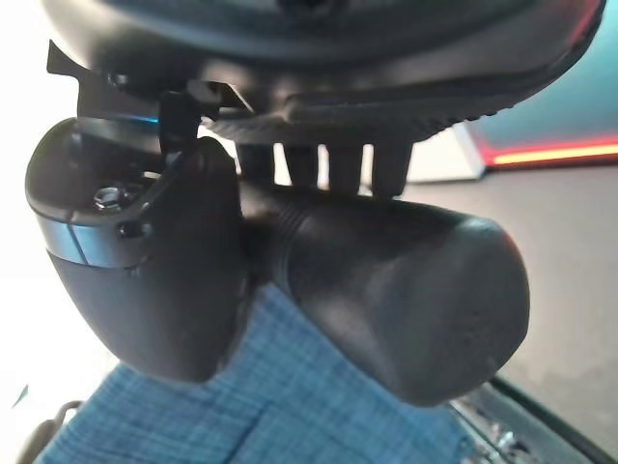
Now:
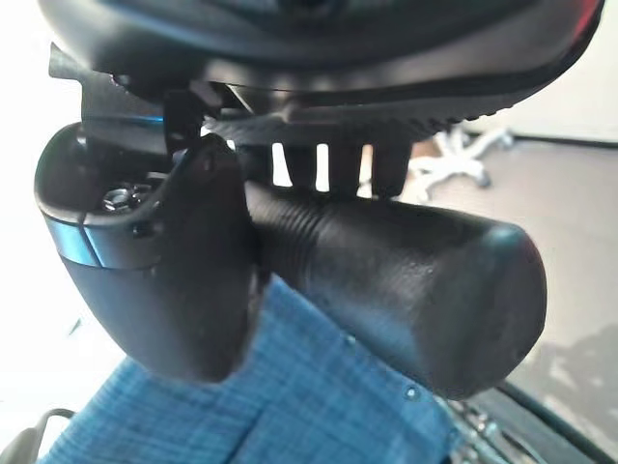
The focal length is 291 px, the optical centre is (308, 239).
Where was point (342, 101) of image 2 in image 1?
on the gripper
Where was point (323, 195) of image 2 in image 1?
on the gripper
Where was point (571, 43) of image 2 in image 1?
on the gripper
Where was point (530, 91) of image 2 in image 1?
on the gripper
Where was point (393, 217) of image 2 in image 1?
on the gripper
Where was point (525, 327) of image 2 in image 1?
on the gripper
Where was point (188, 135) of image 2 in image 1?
on the gripper
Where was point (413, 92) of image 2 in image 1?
on the gripper
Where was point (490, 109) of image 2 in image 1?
on the gripper
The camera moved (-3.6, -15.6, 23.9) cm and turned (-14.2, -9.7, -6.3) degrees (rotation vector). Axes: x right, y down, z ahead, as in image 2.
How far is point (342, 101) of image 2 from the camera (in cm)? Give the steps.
Match in image 1: it moves with the camera, so can't triangulate
Depth by eye ≈ 6.1 cm
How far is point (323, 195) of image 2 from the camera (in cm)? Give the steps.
Match in image 1: it moves with the camera, so can't triangulate
Depth by eye ≈ 9.1 cm
